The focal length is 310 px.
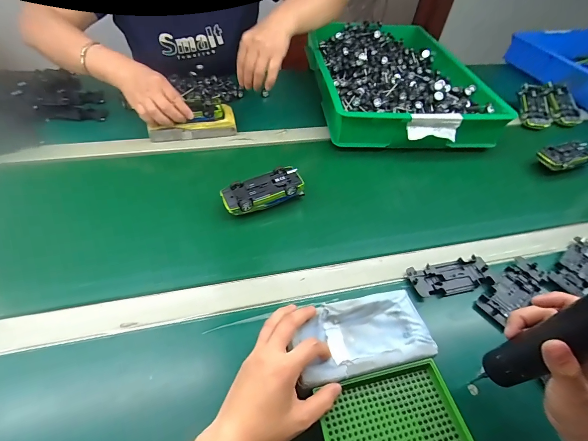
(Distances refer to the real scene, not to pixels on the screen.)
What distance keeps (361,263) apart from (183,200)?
16.79 inches

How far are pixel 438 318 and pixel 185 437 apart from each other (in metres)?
0.328

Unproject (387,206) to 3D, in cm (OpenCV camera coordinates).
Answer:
(20.3, -3.0, 66.9)

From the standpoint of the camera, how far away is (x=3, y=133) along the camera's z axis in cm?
54.9

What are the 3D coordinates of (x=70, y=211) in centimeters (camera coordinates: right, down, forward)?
(-41.7, -1.6, 57.4)

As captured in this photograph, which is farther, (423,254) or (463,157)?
(463,157)

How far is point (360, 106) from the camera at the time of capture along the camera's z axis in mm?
635

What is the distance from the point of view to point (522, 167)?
64.4 centimetres

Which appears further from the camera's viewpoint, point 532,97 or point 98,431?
point 532,97

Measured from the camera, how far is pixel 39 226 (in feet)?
1.795

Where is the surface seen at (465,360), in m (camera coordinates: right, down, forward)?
(0.208, 0.169, 0.372)

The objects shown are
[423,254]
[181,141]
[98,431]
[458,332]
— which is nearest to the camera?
[98,431]

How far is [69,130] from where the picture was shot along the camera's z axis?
0.593 meters

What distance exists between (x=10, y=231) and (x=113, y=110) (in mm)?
300

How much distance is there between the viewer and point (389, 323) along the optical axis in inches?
14.26

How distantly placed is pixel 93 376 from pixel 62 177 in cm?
40.3

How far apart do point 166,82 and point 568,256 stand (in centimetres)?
71.6

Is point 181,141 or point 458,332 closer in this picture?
point 458,332

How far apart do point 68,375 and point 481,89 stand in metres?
0.881

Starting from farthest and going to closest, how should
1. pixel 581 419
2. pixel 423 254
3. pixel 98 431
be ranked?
pixel 423 254
pixel 98 431
pixel 581 419

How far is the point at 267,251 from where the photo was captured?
2.413ft

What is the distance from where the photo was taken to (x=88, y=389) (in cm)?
31.3

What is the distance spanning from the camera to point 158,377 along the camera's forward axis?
328 millimetres
